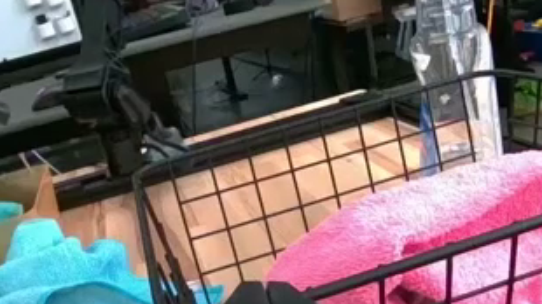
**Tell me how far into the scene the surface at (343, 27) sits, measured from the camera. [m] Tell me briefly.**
Maybe 2.57 metres.

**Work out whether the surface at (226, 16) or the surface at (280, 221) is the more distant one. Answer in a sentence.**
I'd go with the surface at (226, 16).

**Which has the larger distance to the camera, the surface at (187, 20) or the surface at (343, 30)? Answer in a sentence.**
The surface at (343, 30) is farther.

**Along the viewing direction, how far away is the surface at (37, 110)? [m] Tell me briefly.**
Depth: 1.13 metres.

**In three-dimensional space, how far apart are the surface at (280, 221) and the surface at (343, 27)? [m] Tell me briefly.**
Around 2.11 metres, point to point.

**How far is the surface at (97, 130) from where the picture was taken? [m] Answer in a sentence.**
Its depth is about 0.73 metres.

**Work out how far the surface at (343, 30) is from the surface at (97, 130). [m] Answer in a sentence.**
The distance is about 2.05 metres.

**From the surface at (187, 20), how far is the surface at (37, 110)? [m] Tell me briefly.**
Looks like 0.36 metres.

